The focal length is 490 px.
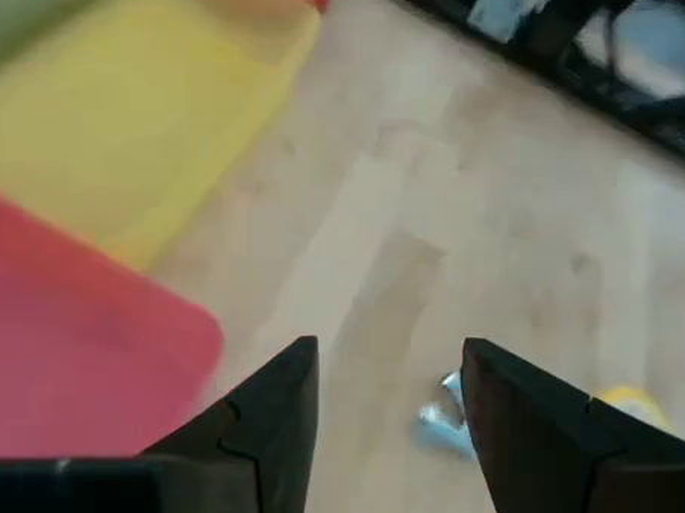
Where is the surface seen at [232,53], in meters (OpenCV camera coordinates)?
(-0.092, -0.169, 0.412)

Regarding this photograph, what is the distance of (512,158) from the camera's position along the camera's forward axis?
1.482 ft

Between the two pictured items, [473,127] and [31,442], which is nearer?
[31,442]

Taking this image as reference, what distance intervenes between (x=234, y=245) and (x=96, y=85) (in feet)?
0.529

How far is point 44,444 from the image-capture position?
24.4 cm

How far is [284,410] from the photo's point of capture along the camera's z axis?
71 mm

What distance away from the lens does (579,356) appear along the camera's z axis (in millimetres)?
363

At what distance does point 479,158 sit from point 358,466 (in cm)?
28.5

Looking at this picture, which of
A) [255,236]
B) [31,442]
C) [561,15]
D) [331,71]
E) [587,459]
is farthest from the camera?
[561,15]

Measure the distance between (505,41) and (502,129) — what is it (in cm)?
12.4

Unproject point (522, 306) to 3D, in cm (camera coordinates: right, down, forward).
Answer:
(13.6, 3.8, 37.1)

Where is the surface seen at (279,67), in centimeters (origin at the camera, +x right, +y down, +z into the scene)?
(-4.4, -13.1, 34.2)

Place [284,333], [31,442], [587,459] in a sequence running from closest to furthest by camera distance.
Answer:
[587,459] < [31,442] < [284,333]

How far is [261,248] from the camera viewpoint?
1.094ft

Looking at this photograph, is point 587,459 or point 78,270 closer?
point 587,459

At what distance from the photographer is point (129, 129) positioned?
0.347m

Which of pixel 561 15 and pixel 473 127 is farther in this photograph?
pixel 561 15

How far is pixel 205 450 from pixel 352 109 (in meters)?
0.394

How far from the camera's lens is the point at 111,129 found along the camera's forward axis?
1.126 ft

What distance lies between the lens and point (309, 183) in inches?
14.63

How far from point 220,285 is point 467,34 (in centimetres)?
39.5

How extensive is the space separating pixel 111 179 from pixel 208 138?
0.248ft

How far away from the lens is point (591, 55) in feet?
1.787
